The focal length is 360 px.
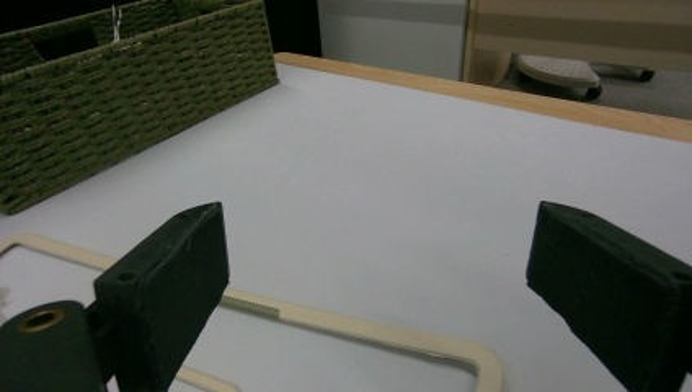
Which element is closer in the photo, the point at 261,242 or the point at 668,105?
the point at 261,242

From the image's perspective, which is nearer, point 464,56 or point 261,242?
point 261,242

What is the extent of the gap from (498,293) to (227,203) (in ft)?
0.79

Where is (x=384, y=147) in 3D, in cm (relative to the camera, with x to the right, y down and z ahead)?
(4.2, -5.1, 37.9)

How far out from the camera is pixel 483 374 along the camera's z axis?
0.19 meters

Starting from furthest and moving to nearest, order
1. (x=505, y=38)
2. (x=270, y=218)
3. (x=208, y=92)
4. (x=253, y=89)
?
(x=505, y=38) > (x=253, y=89) > (x=208, y=92) > (x=270, y=218)

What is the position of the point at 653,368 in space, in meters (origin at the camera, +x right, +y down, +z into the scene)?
(0.056, 0.031, 0.064)

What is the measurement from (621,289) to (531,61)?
6.439 feet

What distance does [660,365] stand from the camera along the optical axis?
0.207 ft

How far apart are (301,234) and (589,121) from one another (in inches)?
13.96

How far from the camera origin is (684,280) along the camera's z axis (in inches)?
2.39

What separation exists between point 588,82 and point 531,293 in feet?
5.75

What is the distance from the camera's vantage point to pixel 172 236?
0.07 metres

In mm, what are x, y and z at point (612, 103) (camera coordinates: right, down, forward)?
(1163, -400, 1530)

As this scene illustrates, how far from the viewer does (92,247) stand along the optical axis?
30.7cm

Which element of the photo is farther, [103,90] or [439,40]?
[439,40]

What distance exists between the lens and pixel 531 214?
0.28m

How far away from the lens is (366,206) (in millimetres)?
310

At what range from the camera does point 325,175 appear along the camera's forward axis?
35.2 centimetres

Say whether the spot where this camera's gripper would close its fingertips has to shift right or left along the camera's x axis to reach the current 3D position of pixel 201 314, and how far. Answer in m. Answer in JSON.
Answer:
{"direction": "left", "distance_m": 0.041}

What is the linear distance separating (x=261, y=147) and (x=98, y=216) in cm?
17.4

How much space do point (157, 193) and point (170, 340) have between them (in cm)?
33.2

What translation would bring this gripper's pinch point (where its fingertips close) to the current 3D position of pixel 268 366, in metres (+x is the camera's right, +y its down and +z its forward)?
(-0.054, 0.094, 0.095)

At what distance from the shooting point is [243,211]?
12.70 inches

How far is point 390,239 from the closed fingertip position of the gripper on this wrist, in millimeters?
169

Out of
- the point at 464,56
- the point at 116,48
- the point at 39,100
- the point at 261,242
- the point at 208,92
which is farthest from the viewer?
the point at 464,56

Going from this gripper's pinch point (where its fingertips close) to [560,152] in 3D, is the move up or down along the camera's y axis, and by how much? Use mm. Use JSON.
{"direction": "up", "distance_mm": 48}
